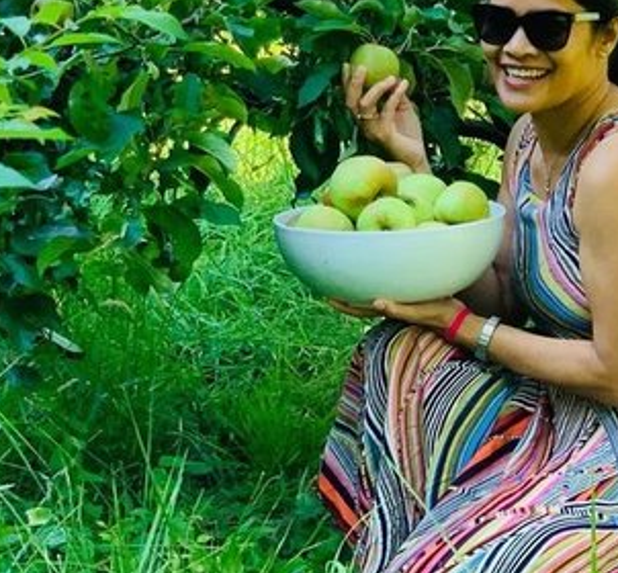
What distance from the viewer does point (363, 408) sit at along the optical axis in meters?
3.18

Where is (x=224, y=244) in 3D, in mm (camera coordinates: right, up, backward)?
(-213, 106, -4868)

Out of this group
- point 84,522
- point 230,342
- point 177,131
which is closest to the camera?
point 177,131

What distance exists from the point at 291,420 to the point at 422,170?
0.78 metres

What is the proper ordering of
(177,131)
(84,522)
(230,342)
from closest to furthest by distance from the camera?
(177,131), (84,522), (230,342)

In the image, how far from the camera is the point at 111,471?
11.5 ft

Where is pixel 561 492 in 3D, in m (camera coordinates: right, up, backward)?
(0.38, -0.31, -2.92)

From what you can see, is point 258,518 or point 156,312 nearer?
point 258,518

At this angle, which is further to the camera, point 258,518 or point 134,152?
point 258,518

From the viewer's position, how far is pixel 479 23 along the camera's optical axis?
2968 mm

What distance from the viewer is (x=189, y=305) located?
14.8ft

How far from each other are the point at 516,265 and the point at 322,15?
517 millimetres

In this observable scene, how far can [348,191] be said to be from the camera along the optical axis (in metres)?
2.97

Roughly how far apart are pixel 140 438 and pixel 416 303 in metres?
0.73

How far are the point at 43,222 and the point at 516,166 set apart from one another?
83 centimetres

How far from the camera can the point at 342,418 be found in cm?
330

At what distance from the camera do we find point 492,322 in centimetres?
302

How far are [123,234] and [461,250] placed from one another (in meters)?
0.51

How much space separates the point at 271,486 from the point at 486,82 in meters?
0.86

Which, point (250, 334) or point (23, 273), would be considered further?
point (250, 334)

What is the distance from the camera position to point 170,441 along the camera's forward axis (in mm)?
3739

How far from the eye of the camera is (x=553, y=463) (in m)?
2.99

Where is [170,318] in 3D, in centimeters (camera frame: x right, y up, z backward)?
(-31, -7, -434)
